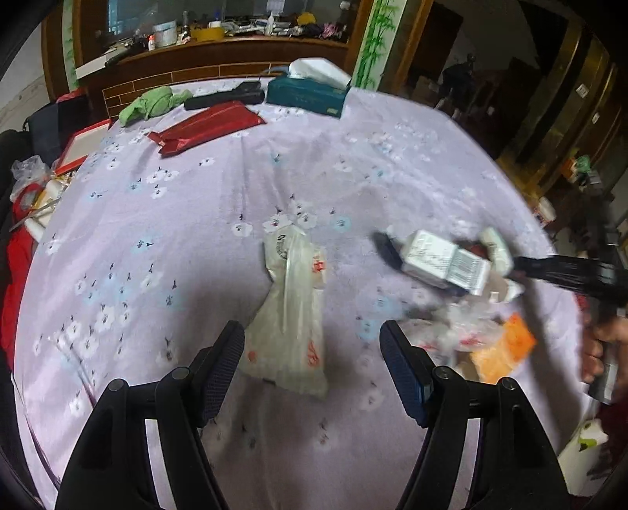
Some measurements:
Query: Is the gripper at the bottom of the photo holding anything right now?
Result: No, its two black fingers are open with nothing between them.
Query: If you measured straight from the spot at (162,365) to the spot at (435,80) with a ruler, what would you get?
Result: about 410.5 centimeters
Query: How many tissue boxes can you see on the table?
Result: There is one tissue box, near the far edge of the table.
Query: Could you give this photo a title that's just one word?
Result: Tabletop
